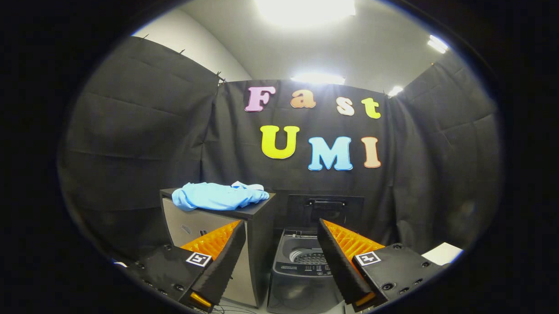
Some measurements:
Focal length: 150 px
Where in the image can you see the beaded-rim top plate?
I can't tell, because I don't see any beaded-rim top plate.

Tell me the distance between the camera and the clothes at pixel (219, 195). Use a full sentence.
The range from the camera to the clothes at pixel (219, 195) is 40.3 centimetres.

How far is pixel (319, 133) from me, looking through this camera? Tell me briefly.
The depth at pixel (319, 133) is 122.9 centimetres.

I need to know if pixel (177, 82) is closer than 40 centimetres to the camera.
no

the depth at the washing machine at pixel (303, 267)? Use a full sentence.
The distance from the camera to the washing machine at pixel (303, 267) comes out to 36.8 centimetres.

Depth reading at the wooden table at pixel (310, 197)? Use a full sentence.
I can't tell, because I don't see any wooden table.

